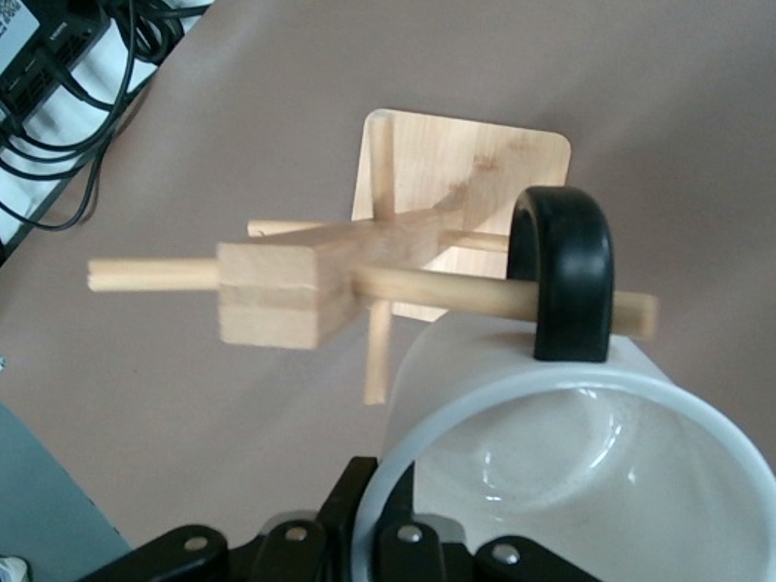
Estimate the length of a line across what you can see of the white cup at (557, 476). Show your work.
Actual size ~ 8.8 cm
Endpoints: (374, 476), (774, 477)
Apparent size = sqrt((774 - 374)**2 + (477 - 476)**2) = 400 px
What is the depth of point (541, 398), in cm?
19.9
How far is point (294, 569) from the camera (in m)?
0.104
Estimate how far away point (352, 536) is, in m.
0.131
